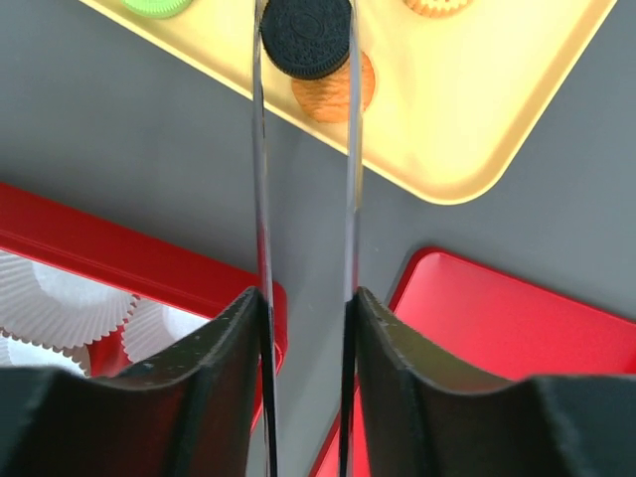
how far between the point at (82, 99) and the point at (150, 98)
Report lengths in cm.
~3.4 centimeters
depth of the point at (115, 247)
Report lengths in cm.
18.9 centimeters, roughly.
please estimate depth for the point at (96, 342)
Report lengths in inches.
Roughly 8.9 inches.
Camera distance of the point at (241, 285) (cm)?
The point at (241, 285) sits about 20.8 centimeters away.
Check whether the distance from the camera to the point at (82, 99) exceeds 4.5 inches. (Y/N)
Y
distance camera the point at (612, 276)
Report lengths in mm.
Maybe 252 millimeters.
